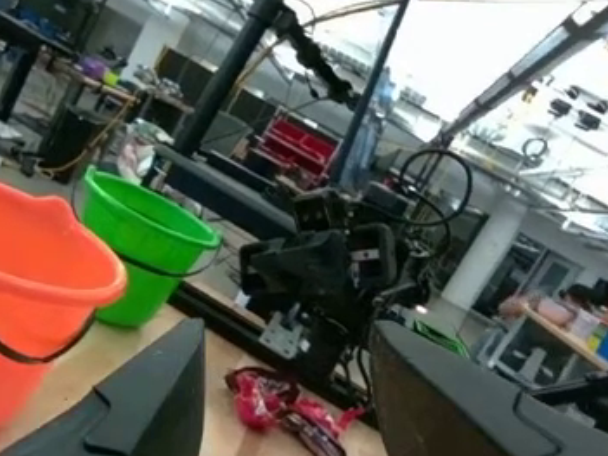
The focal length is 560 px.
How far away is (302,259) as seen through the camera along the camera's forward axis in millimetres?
587

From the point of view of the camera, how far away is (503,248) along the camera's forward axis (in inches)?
208.46

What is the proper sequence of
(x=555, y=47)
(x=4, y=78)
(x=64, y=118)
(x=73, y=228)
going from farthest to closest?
(x=4, y=78)
(x=64, y=118)
(x=555, y=47)
(x=73, y=228)

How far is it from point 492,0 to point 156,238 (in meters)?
3.845

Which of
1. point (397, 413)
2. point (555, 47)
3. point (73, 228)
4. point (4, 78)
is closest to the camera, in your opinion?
point (397, 413)

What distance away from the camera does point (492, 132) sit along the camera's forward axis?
198.41 inches

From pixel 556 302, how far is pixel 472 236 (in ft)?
5.821

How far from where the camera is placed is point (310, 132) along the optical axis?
4.379 metres

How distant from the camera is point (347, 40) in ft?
14.308

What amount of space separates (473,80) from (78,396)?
442.0cm

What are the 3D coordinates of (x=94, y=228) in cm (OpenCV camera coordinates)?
(-21.8, 0.0, 56.1)

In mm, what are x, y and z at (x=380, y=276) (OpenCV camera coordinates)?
(76, 50, 589)

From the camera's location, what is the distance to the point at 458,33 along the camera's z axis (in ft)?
13.674

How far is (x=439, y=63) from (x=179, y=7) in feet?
7.440

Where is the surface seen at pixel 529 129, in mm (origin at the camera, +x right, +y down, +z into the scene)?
(1871, -825, 4993)

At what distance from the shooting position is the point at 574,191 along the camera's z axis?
498.0 centimetres

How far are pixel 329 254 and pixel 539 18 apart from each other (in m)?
3.546

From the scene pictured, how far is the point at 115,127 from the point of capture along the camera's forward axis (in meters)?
4.478

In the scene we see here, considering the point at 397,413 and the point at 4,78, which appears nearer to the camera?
the point at 397,413

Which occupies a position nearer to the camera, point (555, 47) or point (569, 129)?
point (555, 47)

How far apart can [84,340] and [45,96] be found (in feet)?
17.681

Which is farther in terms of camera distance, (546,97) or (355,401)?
(546,97)

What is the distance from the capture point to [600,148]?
4868 millimetres
